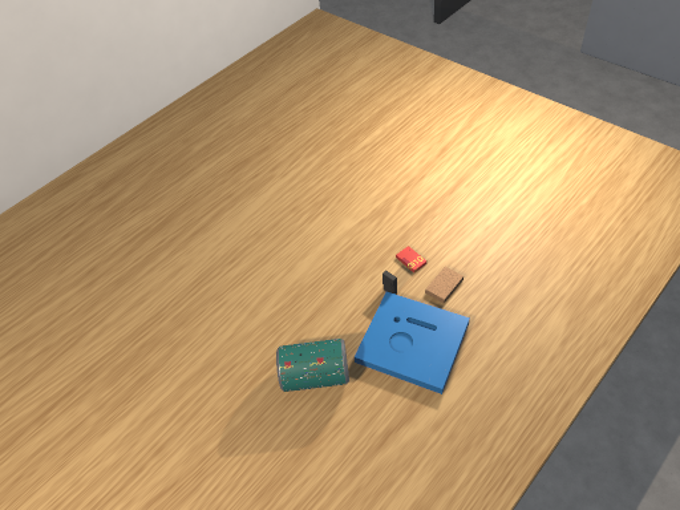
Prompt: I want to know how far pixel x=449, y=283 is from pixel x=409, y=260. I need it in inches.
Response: Roughly 4 inches.

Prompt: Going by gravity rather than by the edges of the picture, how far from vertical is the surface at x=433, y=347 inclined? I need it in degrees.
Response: Roughly 90 deg.

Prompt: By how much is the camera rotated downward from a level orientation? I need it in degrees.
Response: Roughly 51 deg.

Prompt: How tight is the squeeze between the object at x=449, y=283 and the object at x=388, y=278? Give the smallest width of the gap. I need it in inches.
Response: Roughly 2 inches.

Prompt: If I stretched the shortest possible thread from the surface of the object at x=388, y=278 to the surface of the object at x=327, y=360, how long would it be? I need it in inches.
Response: Roughly 6 inches.

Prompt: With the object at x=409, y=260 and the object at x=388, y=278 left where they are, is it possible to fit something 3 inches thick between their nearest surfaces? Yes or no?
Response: No.

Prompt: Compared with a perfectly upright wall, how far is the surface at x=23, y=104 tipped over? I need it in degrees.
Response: Roughly 0 deg.

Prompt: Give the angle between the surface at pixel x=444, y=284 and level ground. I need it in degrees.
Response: Roughly 1 deg.

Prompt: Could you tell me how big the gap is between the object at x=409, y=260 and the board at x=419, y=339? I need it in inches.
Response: Roughly 3 inches.

